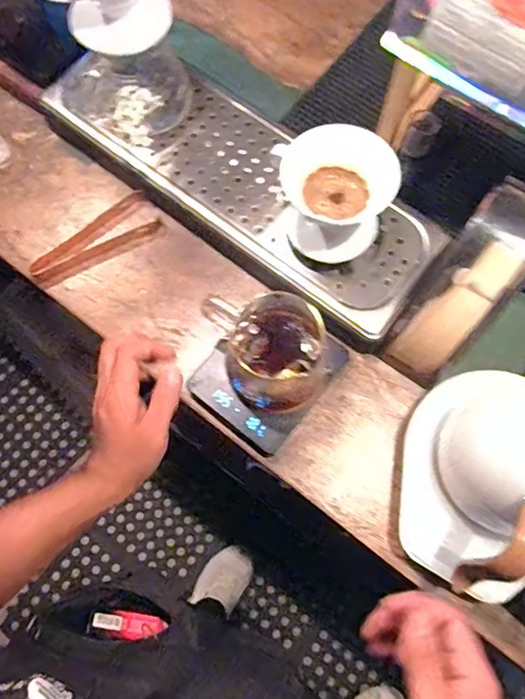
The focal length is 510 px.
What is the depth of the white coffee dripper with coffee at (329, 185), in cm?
54.7
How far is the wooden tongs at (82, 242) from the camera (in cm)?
64.1
